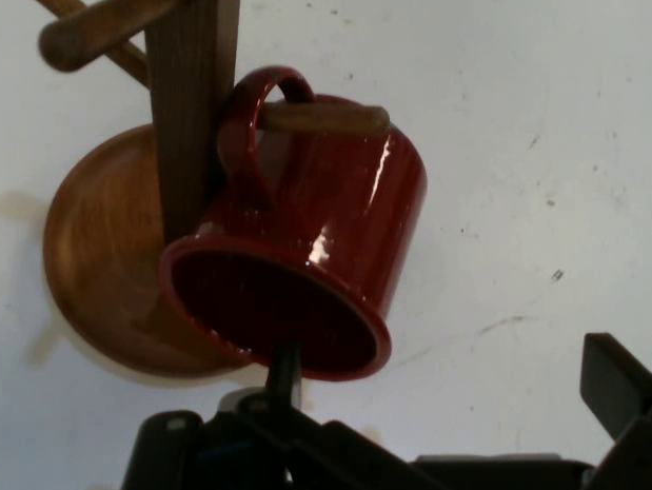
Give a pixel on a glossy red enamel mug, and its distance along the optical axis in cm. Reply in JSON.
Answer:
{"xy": [301, 245], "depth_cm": 22.2}

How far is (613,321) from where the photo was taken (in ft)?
1.260

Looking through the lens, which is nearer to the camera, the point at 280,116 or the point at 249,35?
the point at 280,116

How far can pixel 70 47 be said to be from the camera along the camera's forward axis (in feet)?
0.460

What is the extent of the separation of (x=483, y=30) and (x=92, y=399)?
36.8cm

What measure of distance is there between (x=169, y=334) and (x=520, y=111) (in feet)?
0.934

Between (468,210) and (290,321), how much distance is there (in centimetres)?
16.1

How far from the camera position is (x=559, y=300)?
38.4 cm

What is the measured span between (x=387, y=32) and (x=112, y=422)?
1.043 feet

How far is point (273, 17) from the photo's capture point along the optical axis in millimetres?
449

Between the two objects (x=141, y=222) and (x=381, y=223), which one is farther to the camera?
(x=141, y=222)

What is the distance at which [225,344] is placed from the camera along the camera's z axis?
11.62 inches

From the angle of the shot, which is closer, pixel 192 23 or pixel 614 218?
pixel 192 23

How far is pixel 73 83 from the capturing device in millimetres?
396

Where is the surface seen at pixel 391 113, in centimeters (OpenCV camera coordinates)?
(4.4, -8.9, 42.8)

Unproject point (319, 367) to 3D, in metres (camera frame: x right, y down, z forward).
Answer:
(-0.003, 0.055, 0.286)

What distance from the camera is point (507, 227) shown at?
401 mm

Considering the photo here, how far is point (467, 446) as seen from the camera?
1.101ft
